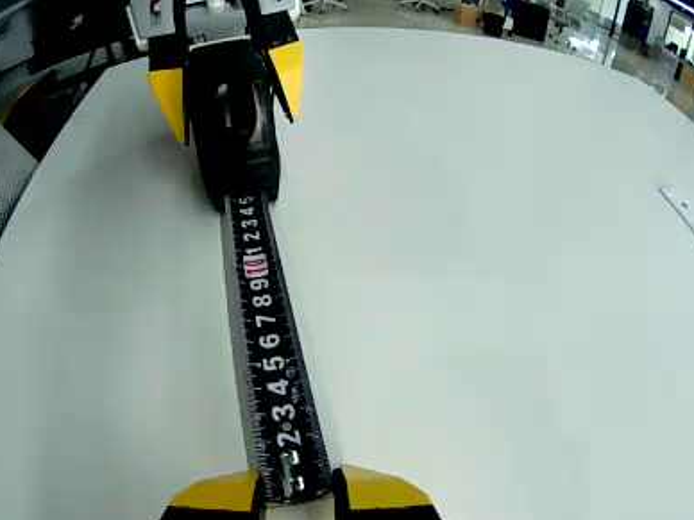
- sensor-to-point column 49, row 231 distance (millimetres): 196
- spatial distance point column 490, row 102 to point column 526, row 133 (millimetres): 59
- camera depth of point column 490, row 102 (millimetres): 347
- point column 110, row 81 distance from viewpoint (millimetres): 389
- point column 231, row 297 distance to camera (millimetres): 165
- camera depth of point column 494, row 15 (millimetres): 3365
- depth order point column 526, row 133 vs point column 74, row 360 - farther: point column 526, row 133
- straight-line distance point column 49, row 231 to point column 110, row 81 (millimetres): 313
